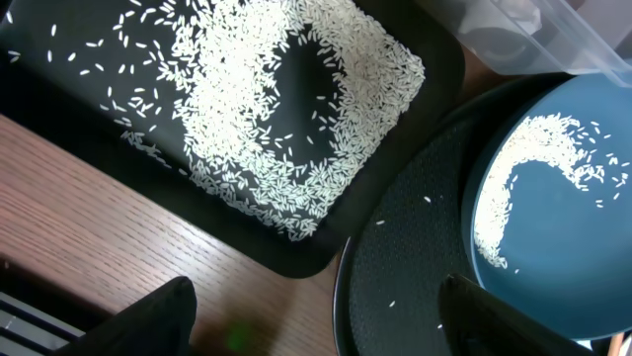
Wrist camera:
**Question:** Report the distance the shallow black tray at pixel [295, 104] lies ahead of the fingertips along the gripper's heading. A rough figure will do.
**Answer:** 16 centimeters

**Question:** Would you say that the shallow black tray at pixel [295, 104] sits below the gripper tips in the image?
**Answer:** no

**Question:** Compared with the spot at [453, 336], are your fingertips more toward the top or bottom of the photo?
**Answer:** top

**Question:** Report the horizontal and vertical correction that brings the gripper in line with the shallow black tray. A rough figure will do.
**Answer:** left by 2 centimeters; up by 2 centimeters

